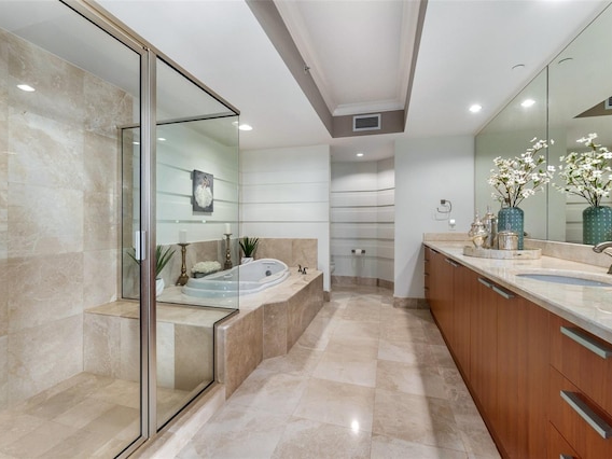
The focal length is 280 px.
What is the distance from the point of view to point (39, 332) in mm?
1837

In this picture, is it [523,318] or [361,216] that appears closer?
[523,318]

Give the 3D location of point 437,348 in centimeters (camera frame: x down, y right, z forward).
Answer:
(109, 121, 260)

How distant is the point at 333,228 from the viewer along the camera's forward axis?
5492 mm

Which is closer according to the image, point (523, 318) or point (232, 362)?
point (523, 318)

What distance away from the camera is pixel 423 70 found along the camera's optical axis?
2184 millimetres

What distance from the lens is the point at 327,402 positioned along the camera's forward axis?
70.7 inches

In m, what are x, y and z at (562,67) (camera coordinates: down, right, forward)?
(-1.13, 1.80, 2.01)

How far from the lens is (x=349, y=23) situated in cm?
214

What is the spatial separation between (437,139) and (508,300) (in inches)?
123

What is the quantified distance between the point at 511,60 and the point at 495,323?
1.90 m

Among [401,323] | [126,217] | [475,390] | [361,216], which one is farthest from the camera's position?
[361,216]

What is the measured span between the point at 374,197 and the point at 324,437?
429 centimetres

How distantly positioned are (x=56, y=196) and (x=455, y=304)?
3.05 m

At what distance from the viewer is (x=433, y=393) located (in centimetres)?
190

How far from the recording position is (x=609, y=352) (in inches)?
25.4

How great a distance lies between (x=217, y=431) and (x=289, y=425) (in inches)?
15.7

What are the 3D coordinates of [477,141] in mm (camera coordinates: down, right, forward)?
(-1124, 2200, 3657)

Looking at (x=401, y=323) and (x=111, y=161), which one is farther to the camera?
(x=401, y=323)

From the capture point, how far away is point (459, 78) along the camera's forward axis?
2.30 metres

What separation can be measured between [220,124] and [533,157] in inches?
109

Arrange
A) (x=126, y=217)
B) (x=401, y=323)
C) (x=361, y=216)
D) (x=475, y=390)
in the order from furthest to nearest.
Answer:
(x=361, y=216) > (x=401, y=323) > (x=126, y=217) > (x=475, y=390)

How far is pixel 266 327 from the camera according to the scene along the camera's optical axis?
2.41 metres
